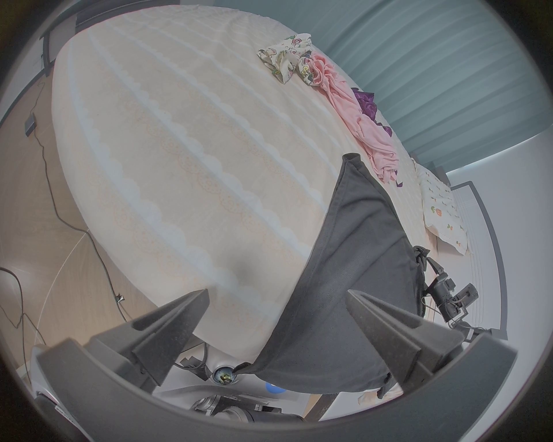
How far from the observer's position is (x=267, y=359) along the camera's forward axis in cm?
11.6

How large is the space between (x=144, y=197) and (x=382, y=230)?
1.242 feet

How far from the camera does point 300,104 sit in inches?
10.02

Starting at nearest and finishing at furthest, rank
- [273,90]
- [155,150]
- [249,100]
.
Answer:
1. [155,150]
2. [249,100]
3. [273,90]

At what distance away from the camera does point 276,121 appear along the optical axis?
0.673 feet

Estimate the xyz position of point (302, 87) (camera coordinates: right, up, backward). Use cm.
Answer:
(6.5, 32.9, -28.6)

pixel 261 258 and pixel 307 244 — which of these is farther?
pixel 307 244

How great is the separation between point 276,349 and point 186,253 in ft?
0.42

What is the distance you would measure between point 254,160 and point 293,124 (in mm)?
117

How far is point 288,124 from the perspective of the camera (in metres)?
0.21

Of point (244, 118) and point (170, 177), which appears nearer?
point (170, 177)

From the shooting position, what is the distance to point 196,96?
0.485ft

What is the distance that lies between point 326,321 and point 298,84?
1.549 ft

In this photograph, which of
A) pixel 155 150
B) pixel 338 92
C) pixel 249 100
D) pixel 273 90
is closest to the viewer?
pixel 155 150

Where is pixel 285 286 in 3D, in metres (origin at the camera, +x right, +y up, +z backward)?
(0.010, -0.068, -0.150)

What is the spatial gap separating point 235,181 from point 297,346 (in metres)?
0.19

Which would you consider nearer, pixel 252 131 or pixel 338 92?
pixel 252 131

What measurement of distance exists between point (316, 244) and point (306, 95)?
33.5cm

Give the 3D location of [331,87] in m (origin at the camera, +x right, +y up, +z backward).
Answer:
(0.157, 0.376, -0.317)

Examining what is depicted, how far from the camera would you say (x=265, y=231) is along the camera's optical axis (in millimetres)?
154

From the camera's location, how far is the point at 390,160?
323mm

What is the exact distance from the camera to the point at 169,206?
11.4 centimetres

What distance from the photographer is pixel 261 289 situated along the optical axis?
0.451 feet
